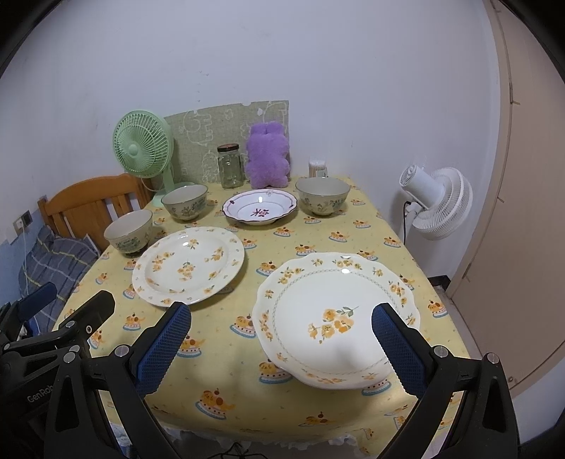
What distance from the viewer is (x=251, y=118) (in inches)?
25.39

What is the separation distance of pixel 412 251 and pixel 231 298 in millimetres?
1054

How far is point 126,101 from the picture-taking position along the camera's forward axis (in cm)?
54.2

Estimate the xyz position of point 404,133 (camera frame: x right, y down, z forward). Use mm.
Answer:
(476, -418, 665)

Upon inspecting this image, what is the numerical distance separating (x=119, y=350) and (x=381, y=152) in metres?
0.879

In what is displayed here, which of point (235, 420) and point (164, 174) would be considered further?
point (164, 174)

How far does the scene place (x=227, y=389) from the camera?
19.8cm

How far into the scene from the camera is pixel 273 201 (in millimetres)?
563

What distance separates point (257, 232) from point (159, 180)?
568mm

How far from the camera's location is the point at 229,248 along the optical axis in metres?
0.367

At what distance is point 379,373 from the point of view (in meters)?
0.179

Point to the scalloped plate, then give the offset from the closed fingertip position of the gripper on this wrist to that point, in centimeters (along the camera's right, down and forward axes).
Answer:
(335, 318), offset (7.2, 6.5, 14.2)

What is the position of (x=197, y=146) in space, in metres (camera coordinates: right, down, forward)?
(-0.299, -0.343, 0.690)

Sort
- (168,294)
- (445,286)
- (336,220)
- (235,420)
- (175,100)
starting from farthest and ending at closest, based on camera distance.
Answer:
(445,286) → (175,100) → (336,220) → (168,294) → (235,420)

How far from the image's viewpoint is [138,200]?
74.9 centimetres

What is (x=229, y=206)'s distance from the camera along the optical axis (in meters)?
0.515

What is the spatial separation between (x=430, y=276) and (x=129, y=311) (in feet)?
4.856

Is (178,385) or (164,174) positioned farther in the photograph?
(164,174)
